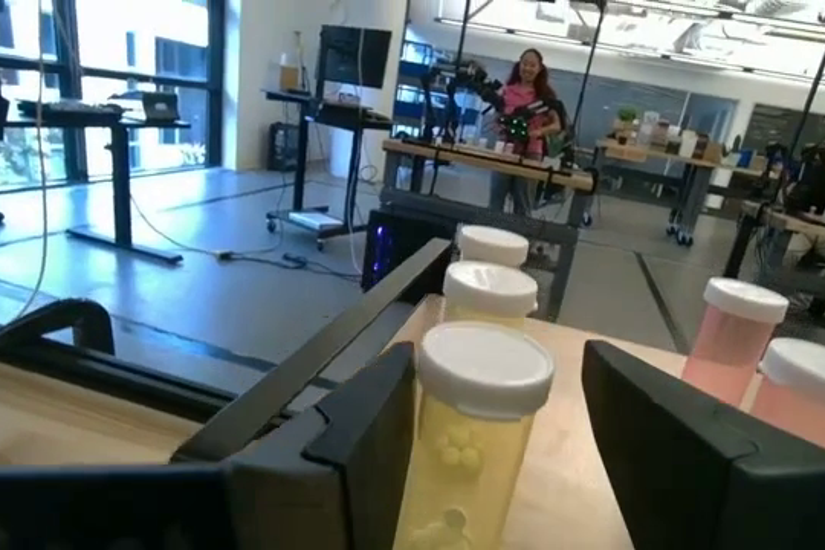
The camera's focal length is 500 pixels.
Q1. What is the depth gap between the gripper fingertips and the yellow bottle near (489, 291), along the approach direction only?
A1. 2.7 cm

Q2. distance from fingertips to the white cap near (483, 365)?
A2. 1.7 cm

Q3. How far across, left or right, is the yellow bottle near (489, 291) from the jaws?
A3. left by 0.3 cm

